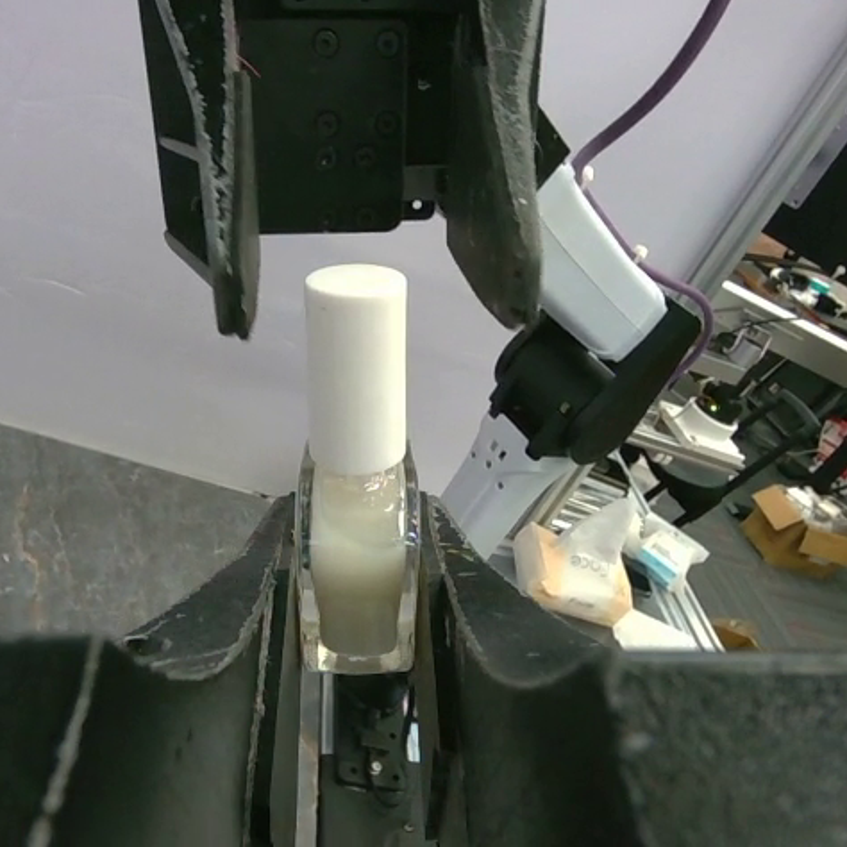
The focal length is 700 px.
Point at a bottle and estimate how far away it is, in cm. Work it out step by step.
Pixel: (358, 506)
Endpoints: (357, 265), (357, 672)
Size in pixels = 672 - 265 = 407 px
Real size ≈ 6.9 cm
Distance from the camera = focal length · real size / size in pixels = 700 · 6.9 / 407 = 11.9 cm
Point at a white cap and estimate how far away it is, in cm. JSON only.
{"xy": [358, 301], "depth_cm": 9.9}
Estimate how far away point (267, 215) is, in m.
0.178
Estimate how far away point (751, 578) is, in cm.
265.1
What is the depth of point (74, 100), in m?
0.661
